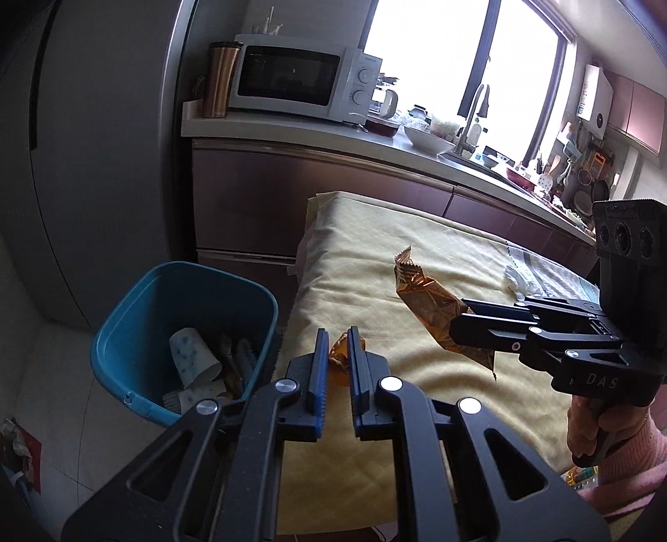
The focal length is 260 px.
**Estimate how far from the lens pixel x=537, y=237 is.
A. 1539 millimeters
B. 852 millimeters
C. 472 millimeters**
B

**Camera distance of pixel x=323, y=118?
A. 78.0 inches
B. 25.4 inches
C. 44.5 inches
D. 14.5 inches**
B

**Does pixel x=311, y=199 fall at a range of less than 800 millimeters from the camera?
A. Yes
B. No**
A

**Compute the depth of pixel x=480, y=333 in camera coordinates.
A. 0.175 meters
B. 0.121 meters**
B

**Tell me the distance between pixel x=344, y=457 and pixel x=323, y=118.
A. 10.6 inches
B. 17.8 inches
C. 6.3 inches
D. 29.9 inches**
D

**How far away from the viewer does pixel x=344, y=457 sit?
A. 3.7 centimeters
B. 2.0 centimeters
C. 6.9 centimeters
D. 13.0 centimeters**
D

